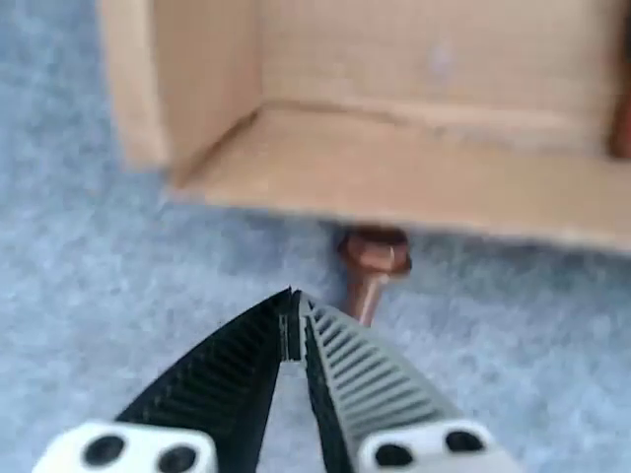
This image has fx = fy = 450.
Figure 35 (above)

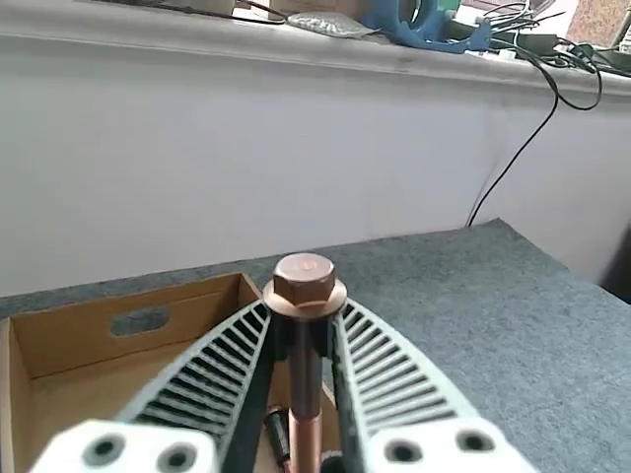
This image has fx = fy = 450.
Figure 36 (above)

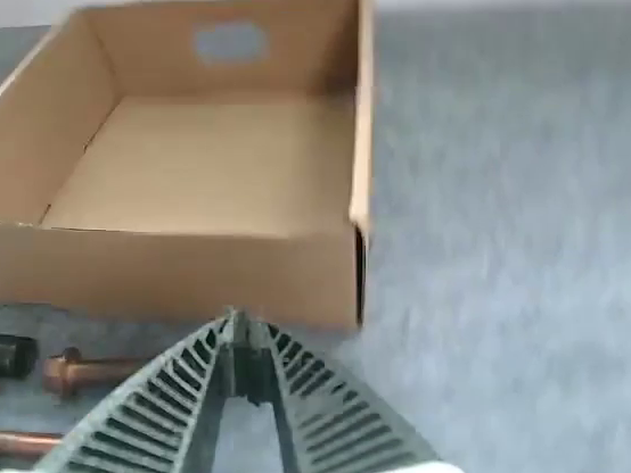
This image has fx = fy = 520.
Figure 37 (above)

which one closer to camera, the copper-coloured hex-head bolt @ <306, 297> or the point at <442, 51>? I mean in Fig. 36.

The copper-coloured hex-head bolt @ <306, 297>

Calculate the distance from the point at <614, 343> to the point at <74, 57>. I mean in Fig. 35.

17 cm

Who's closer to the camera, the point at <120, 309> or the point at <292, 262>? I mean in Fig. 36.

The point at <292, 262>

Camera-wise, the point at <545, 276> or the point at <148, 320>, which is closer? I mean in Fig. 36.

The point at <148, 320>

